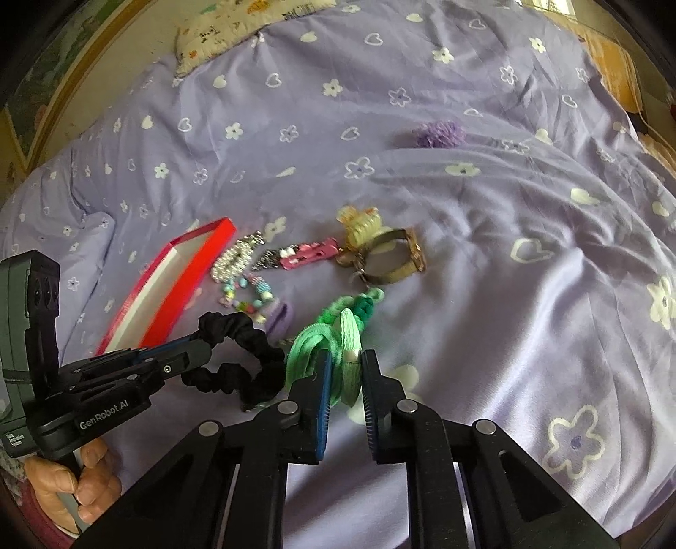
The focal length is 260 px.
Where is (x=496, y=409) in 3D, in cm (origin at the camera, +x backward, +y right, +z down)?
(-10.6, 7.8, 6.1)

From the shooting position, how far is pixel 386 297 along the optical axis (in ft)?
0.619

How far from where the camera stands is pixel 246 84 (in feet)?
1.419

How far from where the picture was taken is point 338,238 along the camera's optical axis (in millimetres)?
256

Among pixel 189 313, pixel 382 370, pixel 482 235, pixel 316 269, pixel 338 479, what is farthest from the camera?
pixel 189 313

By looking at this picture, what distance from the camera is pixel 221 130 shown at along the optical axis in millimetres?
477

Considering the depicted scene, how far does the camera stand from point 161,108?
0.411m

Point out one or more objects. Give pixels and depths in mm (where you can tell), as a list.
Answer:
- lilac flowered bedspread (507, 254): 171 mm
- purple scrunchie (437, 131): 299 mm
- pillow (249, 21)

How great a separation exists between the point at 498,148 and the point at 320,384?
381 mm

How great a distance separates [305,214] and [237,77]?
0.468m

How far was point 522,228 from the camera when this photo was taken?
0.608ft

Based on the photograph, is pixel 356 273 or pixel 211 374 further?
pixel 356 273

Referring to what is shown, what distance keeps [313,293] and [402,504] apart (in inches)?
6.90

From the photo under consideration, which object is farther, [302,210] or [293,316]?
[302,210]

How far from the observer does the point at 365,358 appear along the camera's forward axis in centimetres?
10.8

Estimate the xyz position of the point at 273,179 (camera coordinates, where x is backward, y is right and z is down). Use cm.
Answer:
(-40.8, -12.0, -18.9)

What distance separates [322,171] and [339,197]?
9.3 cm

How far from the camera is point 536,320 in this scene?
0.117 metres
